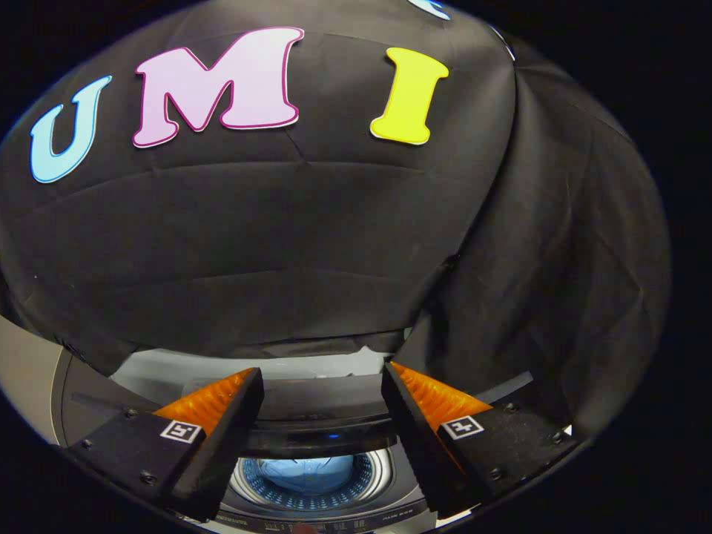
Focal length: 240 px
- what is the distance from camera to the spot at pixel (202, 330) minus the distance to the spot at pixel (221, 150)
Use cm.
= 33.2
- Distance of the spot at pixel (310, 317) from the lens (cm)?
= 81.8
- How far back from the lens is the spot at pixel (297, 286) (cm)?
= 69.7
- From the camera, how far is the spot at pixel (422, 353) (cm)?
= 97.2
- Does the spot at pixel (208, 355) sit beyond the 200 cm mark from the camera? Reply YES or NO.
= NO
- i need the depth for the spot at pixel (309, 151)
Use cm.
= 44.3
